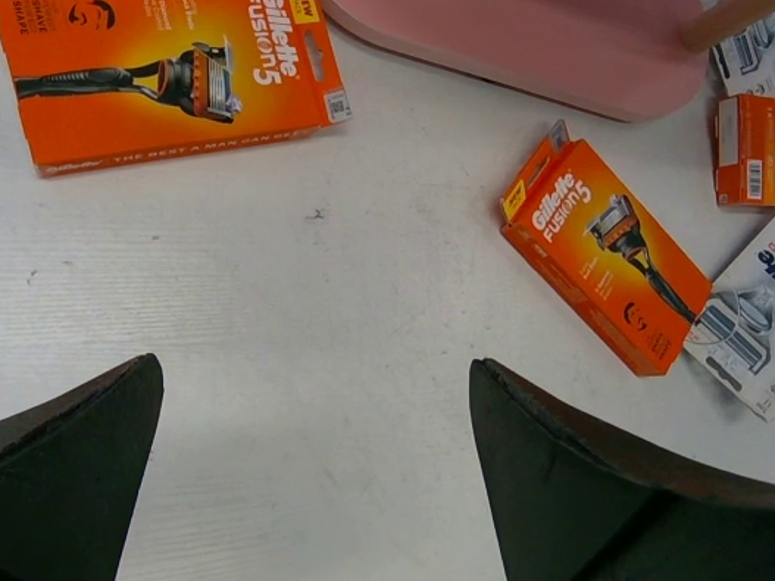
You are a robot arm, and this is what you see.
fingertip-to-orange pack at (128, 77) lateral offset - 120 millimeters left
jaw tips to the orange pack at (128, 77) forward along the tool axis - 231 millimeters
